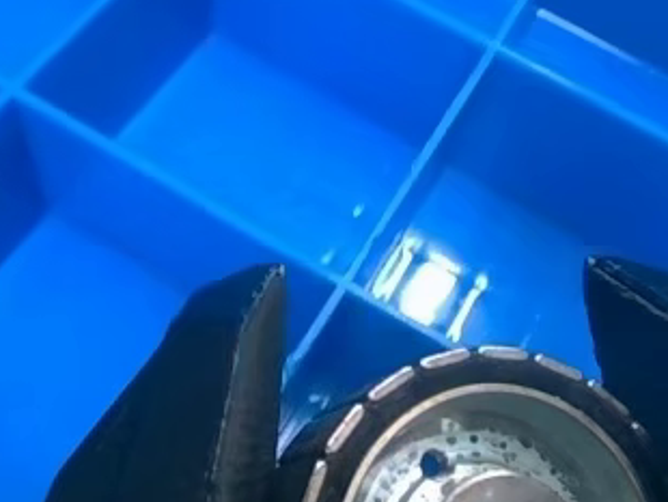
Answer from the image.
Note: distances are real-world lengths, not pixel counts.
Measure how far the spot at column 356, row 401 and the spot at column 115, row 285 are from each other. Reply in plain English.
Taking depth into account, the spot at column 356, row 401 and the spot at column 115, row 285 are 7.3 centimetres apart.
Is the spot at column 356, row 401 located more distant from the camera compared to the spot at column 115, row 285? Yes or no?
No
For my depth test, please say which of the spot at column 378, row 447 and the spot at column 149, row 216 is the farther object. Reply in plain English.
Between the spot at column 378, row 447 and the spot at column 149, row 216, the more distant from the lens is the spot at column 149, row 216.
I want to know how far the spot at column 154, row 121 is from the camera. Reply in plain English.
Looking through the camera, the spot at column 154, row 121 is about 16.2 centimetres away.
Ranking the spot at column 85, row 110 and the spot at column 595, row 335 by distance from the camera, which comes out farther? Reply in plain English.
Of the spot at column 85, row 110 and the spot at column 595, row 335, the one with the larger depth is the spot at column 85, row 110.
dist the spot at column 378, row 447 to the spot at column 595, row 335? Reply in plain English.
The distance of the spot at column 378, row 447 from the spot at column 595, row 335 is about 4.0 centimetres.
